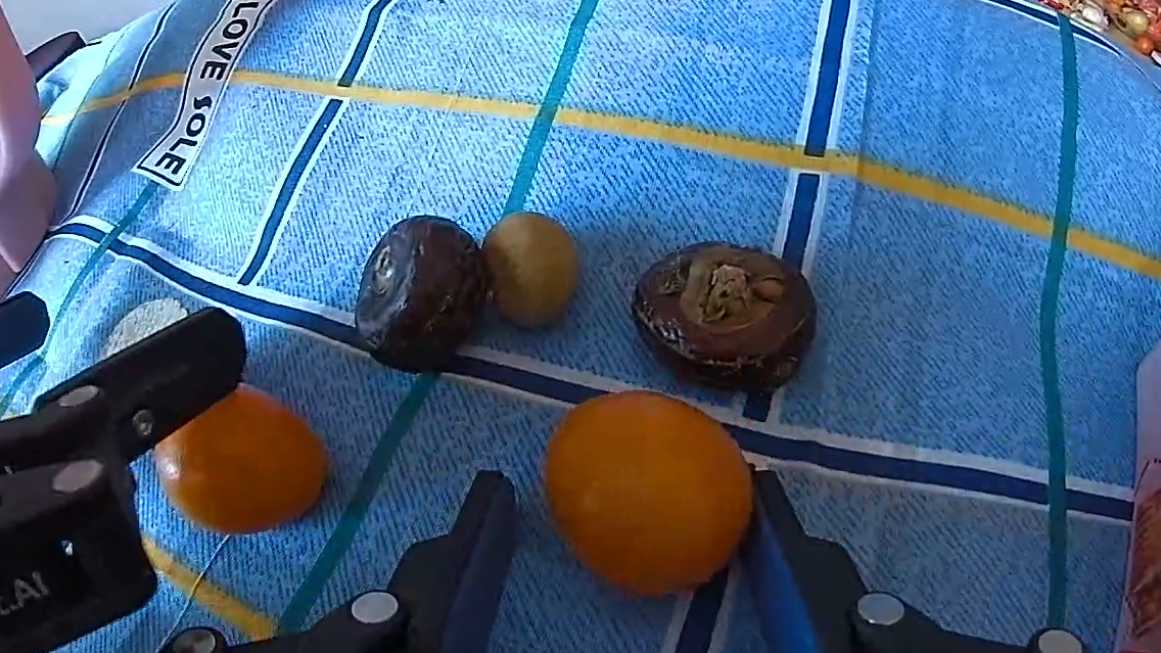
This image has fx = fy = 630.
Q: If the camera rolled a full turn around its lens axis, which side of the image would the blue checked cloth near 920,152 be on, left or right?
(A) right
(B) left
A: (A)
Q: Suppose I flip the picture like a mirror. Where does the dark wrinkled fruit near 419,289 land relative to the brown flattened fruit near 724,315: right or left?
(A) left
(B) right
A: (B)
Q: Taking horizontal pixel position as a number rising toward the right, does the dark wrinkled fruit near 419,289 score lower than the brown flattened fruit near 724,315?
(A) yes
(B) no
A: (A)
